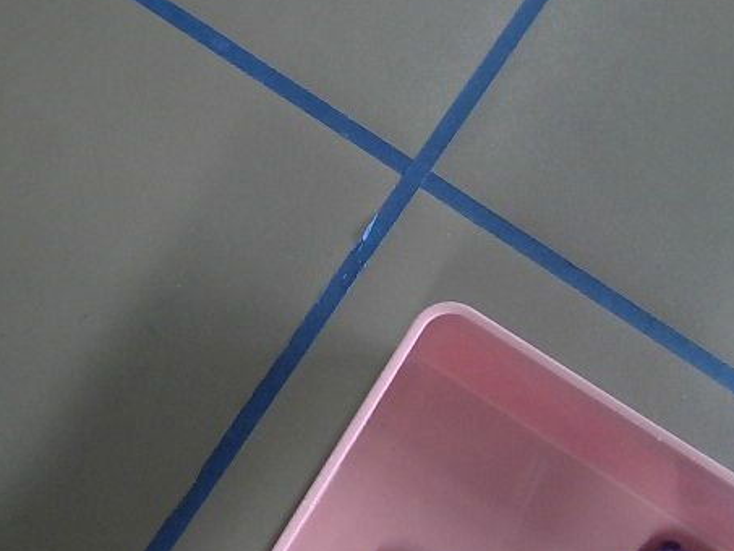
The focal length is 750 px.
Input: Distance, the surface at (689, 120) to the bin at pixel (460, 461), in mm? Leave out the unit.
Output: 214
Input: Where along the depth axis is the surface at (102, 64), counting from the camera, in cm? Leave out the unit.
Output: 38.3
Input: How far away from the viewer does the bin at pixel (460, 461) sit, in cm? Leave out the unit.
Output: 36.0
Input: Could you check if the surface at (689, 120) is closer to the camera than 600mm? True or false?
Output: true
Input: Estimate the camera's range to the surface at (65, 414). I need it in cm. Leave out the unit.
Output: 35.0
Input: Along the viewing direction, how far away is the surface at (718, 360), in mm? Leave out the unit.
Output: 381
